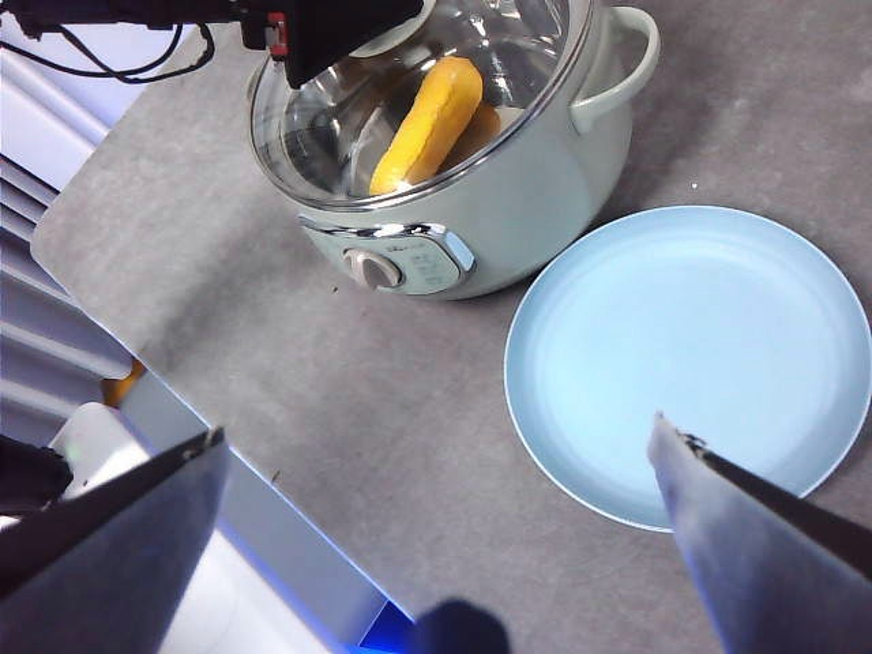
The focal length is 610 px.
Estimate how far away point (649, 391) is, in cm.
37.3
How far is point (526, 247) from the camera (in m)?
0.393
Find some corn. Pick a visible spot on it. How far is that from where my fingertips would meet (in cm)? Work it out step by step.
Where the fingertips would meet: at (446, 443), depth ~ 13.4 cm
Corn: at (429, 116), depth ~ 43.4 cm
Forward = object depth - fingertip depth = 43.4 - 13.4 = 30.0 cm
Right of the fingertips ~ -1.2 cm
Down from the fingertips ~ -17.3 cm
Straight-line distance = sqrt(forward**2 + right**2 + down**2) = sqrt(30.0**2 + (-1.2)**2 + (-17.3)**2) = 34.7 cm
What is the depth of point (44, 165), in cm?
130.0
